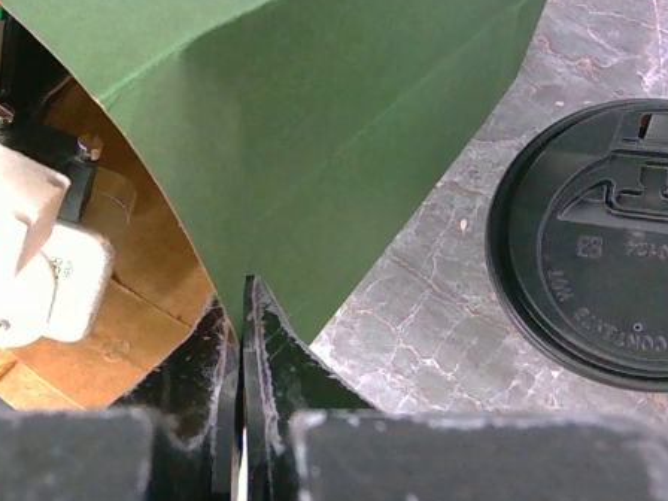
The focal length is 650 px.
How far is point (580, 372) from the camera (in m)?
0.192
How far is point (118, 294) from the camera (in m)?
0.211
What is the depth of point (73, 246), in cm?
13.9
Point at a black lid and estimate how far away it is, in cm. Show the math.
Pixel: (655, 224)
Edges: (655, 100), (655, 389)
Apparent size = 389 - 100 = 289 px
Physical size ≈ 8.4 cm
Depth = focal length × physical size / apparent size = 650 × 8.4 / 289 = 18.9 cm
